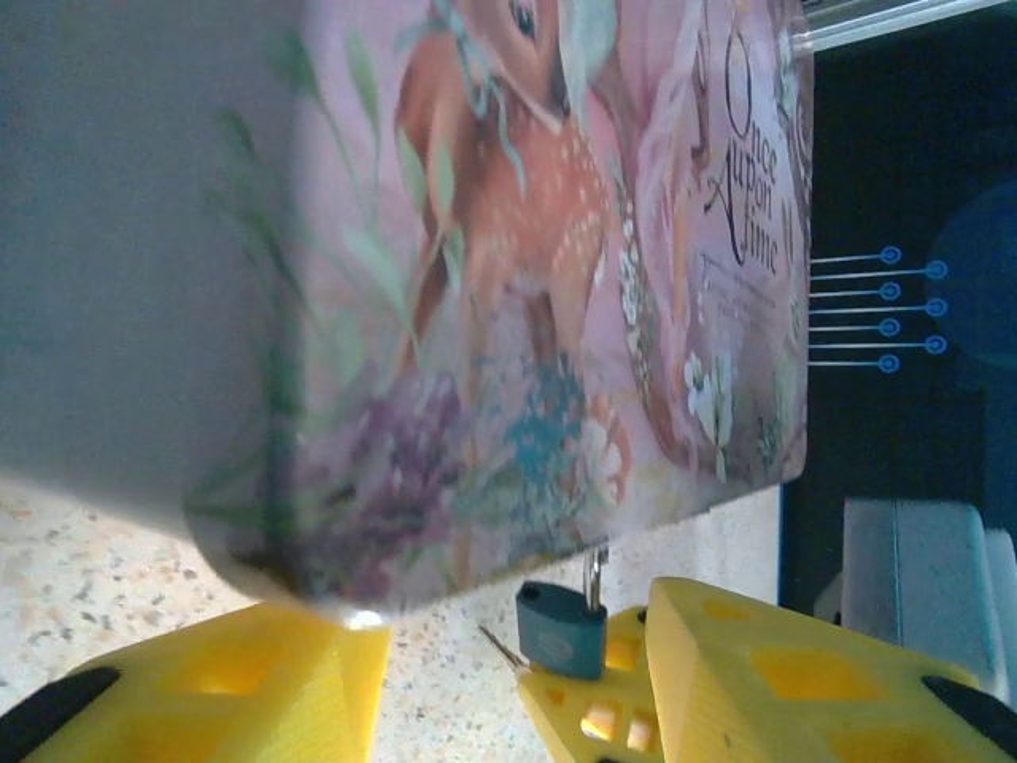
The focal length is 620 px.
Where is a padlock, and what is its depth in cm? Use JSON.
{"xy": [563, 620], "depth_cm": 16.2}
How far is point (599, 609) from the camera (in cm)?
16.5
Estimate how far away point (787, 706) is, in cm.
5.8
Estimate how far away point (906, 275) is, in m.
0.617
